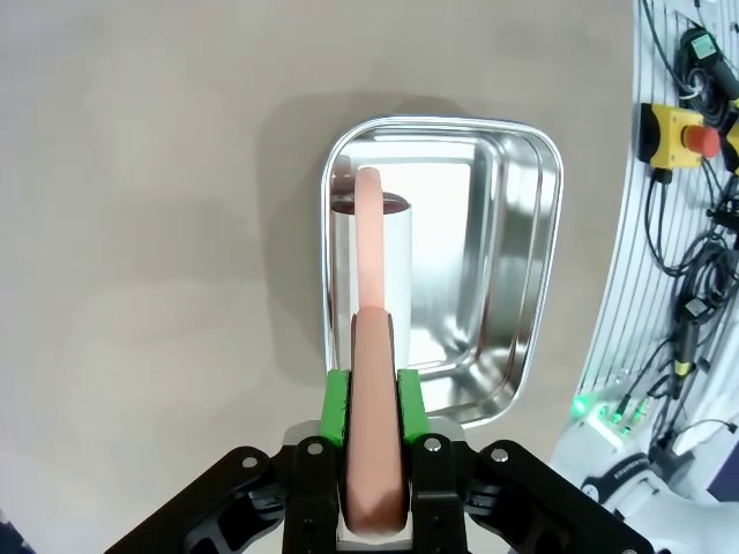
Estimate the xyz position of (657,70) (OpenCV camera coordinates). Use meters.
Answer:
(0.380, -0.279, 0.407)

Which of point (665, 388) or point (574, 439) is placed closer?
point (574, 439)

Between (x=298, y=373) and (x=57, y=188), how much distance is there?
19.2cm

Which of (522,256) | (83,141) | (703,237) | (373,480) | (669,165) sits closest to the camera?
(373,480)

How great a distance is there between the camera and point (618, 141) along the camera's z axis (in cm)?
26.4

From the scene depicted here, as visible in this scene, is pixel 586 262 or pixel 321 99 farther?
pixel 586 262

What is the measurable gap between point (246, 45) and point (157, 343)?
7.18 inches

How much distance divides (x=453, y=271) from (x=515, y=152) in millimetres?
88

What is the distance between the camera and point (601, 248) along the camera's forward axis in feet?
0.978

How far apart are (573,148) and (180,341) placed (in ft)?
0.951

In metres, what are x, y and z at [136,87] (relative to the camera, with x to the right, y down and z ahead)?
(-0.121, -0.103, 0.181)

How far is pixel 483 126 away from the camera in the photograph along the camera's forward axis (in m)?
0.180

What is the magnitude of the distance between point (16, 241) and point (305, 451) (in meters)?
0.224

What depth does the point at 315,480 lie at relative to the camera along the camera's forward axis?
0.308ft

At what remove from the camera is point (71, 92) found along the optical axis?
0.170 m

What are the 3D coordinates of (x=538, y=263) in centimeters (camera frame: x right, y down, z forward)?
(9.7, -1.1, 22.6)

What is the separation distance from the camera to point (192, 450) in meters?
0.278

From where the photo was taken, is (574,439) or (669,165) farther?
(574,439)

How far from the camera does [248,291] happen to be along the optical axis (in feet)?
0.794

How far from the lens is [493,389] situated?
26.9 centimetres

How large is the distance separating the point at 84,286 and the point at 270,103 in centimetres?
15.4

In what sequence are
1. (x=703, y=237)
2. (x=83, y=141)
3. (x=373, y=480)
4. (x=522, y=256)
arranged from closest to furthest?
1. (x=373, y=480)
2. (x=83, y=141)
3. (x=522, y=256)
4. (x=703, y=237)

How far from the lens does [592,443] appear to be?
0.560m
